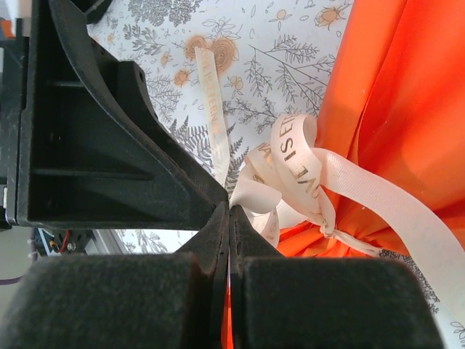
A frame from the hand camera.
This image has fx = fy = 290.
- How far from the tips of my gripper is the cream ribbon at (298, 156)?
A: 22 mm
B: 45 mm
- B
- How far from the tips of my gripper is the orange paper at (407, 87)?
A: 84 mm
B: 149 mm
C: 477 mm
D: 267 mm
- B
